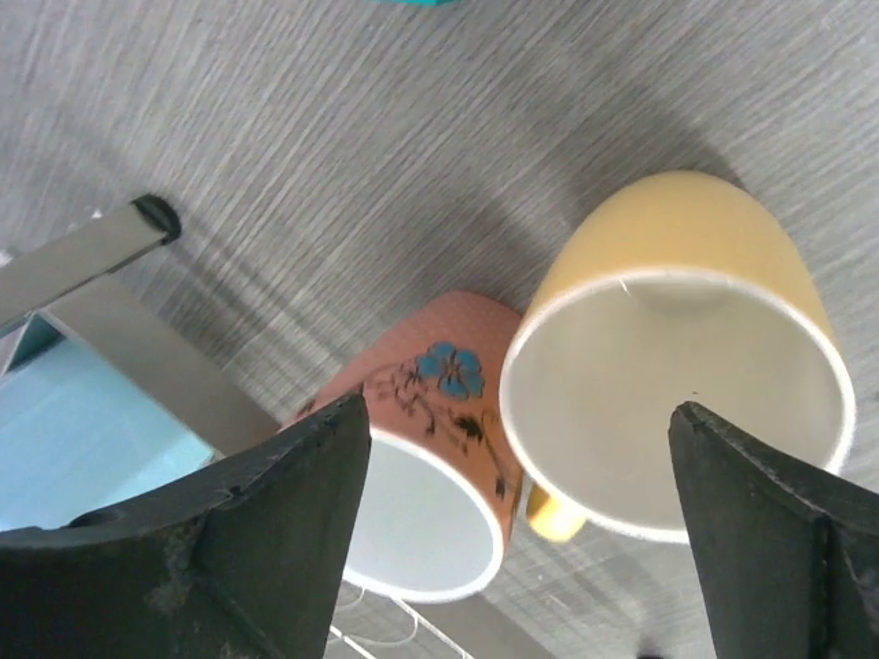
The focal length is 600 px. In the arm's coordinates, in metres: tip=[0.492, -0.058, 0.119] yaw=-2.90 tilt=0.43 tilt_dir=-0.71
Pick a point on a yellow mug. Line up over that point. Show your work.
Yellow mug: pixel (676, 316)
Spot straight below the gripper: (518, 406)
Gap right in the image ≈ 0.036 m
Gap up in the image ≈ -0.020 m, after correcting for the viewing angle (in raw pixels, the point is above the landing spot)
Image right, in the arm's axes = (cos(yaw), sin(yaw)) = (cos(-2.90), sin(-2.90)) = (-0.971, -0.239)
Image up, in the arm's axes = (-sin(yaw), cos(yaw)) = (0.239, -0.971)
Move = gap right × image right + gap up × image up = 0.036 × (-0.971, -0.239) + (-0.020) × (0.239, -0.971) = (-0.040, 0.011) m
Goal = tip + move = (0.492, -0.058) + (-0.040, 0.011) = (0.452, -0.047) m
Length of the move = √((-0.040)² + 0.011²) = 0.041 m
Lined up already (within 0.02 m)? 0.041 ≥ 0.02, so no
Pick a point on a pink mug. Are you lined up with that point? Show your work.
Pink mug: pixel (437, 507)
Spot straight below the gripper: (518, 406)
Gap right in the image ≈ -0.040 m
Gap up in the image ≈ -0.075 m
Image right, in the arm's axes = (cos(yaw), sin(yaw)) = (cos(-2.90), sin(-2.90)) = (-0.971, -0.239)
Image up, in the arm's axes = (-sin(yaw), cos(yaw)) = (0.239, -0.971)
Move = gap right × image right + gap up × image up = -0.040 × (-0.971, -0.239) + (-0.075) × (0.239, -0.971) = (0.021, 0.082) m
Goal = tip + move = (0.492, -0.058) + (0.021, 0.082) = (0.513, 0.024) m
Length of the move = √(0.021² + 0.082²) = 0.085 m
Lined up (within 0.02 m)? 0.085 ≥ 0.02, so no
